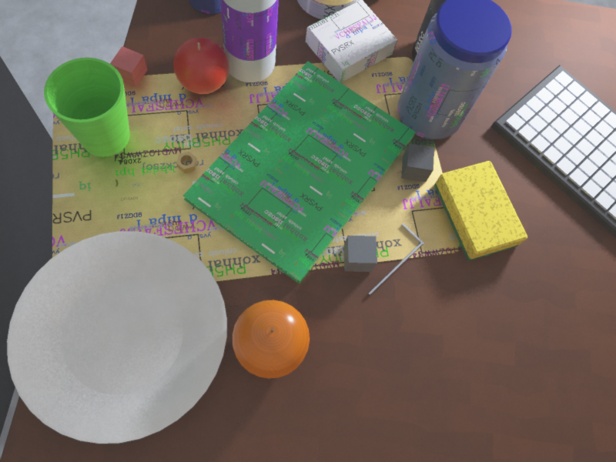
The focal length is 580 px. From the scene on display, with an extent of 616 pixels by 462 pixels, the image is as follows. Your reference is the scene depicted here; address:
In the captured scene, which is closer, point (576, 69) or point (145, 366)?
point (145, 366)

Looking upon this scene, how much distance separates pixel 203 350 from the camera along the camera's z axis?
1.816 ft

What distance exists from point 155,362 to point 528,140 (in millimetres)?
477

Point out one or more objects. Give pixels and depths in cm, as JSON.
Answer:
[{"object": "cup", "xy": [90, 99], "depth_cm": 62.2}, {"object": "jar", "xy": [453, 66], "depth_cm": 55.5}, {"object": "block", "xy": [129, 65], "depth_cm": 64.9}, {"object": "book", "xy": [299, 170], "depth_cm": 63.7}]

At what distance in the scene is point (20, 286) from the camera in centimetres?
128.7

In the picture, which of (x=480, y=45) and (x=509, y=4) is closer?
(x=480, y=45)

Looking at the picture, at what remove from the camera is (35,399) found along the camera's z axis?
0.520 metres

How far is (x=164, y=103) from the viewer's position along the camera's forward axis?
2.185 feet

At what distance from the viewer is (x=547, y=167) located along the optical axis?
664mm

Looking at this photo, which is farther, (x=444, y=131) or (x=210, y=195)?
(x=444, y=131)

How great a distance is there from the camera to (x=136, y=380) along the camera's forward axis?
54.8 centimetres

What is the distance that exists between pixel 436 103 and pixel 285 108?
17.0 centimetres

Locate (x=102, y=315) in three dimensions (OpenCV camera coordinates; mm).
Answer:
(-201, 82, 567)

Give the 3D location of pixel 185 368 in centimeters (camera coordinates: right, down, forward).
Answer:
(-11.6, 13.0, 55.0)

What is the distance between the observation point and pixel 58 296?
1.850ft

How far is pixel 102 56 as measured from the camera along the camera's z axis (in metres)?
1.686

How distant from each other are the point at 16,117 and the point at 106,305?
76.5cm

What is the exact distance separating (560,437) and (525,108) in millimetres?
368
